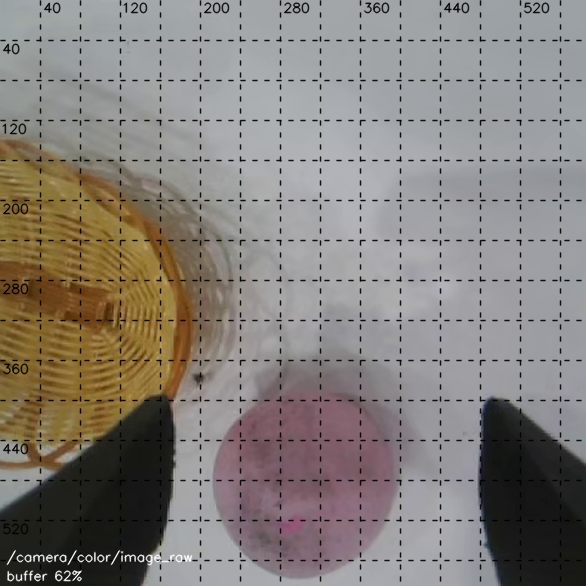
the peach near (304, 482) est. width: 0.064 m
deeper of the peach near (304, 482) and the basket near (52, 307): the basket
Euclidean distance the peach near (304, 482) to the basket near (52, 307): 0.136 m
